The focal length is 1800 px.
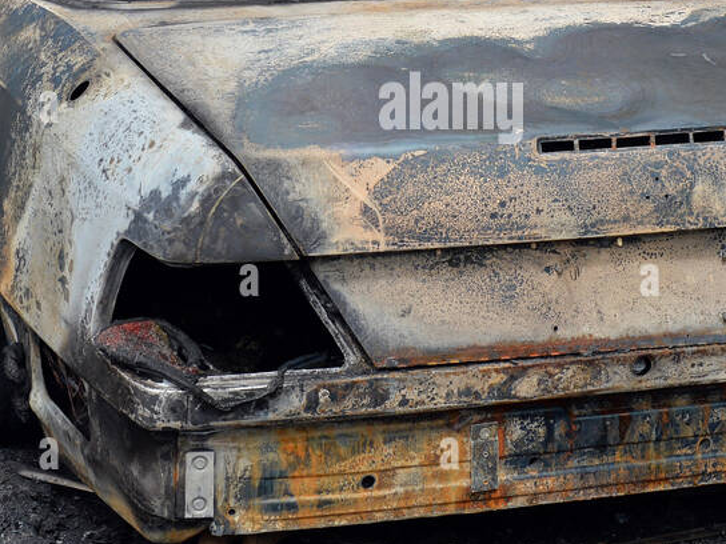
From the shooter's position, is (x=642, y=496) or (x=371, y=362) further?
(x=642, y=496)

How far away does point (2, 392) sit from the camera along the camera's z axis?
4.25 metres

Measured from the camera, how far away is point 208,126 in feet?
11.0

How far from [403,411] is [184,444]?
404 mm

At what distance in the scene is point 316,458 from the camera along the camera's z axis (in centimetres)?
340

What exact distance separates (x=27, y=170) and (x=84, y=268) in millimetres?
341

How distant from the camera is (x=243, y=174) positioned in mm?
3246

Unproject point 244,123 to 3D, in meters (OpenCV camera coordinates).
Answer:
(-0.22, -0.28, 3.37)

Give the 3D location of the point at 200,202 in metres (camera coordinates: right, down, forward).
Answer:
(-0.29, -0.13, 3.21)

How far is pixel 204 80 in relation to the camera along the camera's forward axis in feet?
11.5

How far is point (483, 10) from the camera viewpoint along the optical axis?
3.98 metres

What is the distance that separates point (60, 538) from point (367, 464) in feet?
2.86

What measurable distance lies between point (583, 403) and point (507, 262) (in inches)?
13.1

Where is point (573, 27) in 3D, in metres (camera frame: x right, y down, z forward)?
(0.46, -0.53, 3.87)

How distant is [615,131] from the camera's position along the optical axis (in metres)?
3.42

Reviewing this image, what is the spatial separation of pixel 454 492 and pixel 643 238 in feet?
2.01

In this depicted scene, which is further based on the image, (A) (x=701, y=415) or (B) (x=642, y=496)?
(B) (x=642, y=496)

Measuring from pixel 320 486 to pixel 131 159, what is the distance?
2.32 feet

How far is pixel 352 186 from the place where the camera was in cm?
328

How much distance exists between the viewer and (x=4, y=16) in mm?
4014
